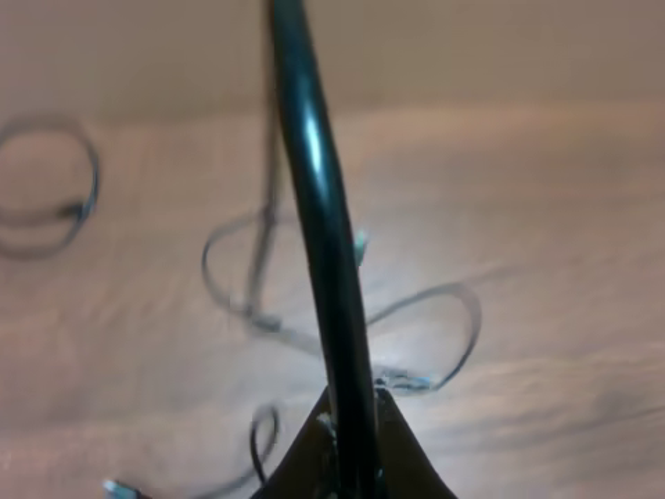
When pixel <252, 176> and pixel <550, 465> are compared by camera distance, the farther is pixel <252, 176>.
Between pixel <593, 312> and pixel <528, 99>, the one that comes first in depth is pixel <593, 312>.
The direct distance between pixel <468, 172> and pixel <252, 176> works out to 0.292 m.
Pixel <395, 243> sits 0.568 m from the camera.
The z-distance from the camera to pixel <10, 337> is 0.507 m.
